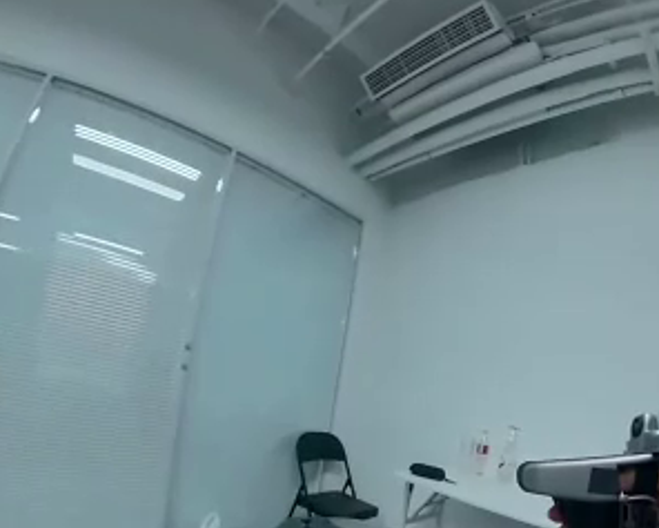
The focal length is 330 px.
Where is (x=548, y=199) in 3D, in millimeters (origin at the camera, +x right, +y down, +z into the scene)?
(1340, -452, 1956)

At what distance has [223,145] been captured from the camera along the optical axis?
6.754 ft

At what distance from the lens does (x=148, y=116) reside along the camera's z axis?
1.793 meters

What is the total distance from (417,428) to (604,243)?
1541 mm

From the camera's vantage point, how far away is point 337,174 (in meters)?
2.644

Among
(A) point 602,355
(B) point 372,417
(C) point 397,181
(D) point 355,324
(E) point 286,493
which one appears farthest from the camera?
(C) point 397,181

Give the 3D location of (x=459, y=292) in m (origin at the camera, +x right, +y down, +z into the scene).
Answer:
(0.852, 0.165, 2.152)

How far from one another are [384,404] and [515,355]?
0.933 metres

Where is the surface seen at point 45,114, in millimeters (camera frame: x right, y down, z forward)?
(-1416, -866, 1421)

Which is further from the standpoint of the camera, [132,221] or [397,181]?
[397,181]

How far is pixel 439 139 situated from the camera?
7.501ft

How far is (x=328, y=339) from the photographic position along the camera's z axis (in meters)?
2.320

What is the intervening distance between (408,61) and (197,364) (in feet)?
7.074

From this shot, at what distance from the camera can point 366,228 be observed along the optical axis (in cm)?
274.7

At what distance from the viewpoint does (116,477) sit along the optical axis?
49.16 inches

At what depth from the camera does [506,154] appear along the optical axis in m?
2.314

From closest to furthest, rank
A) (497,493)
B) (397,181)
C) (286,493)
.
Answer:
1. (497,493)
2. (286,493)
3. (397,181)

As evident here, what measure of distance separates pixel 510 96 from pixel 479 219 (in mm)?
810

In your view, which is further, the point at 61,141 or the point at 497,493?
the point at 61,141

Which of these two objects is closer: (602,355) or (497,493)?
(497,493)

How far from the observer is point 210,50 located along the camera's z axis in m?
2.118

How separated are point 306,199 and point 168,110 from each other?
1.056m

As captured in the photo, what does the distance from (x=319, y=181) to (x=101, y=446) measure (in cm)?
218.6
